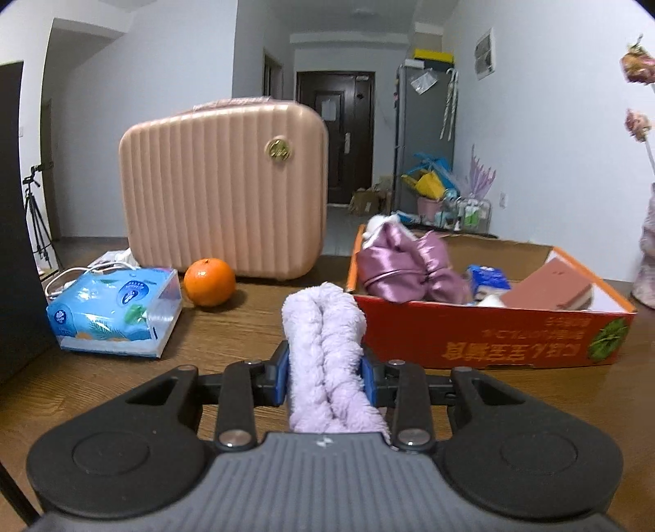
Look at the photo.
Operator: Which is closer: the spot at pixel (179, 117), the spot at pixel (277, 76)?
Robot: spot at pixel (179, 117)
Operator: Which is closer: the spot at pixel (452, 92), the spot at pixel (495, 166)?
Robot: spot at pixel (495, 166)
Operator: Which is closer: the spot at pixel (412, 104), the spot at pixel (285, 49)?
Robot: spot at pixel (412, 104)
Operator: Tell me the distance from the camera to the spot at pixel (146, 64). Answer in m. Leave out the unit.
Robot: 2.08
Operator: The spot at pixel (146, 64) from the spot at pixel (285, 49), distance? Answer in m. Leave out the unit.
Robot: 2.05
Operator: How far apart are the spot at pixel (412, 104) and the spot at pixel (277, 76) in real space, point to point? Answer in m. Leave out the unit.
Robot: 1.95
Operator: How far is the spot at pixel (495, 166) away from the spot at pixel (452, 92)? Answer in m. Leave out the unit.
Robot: 1.23
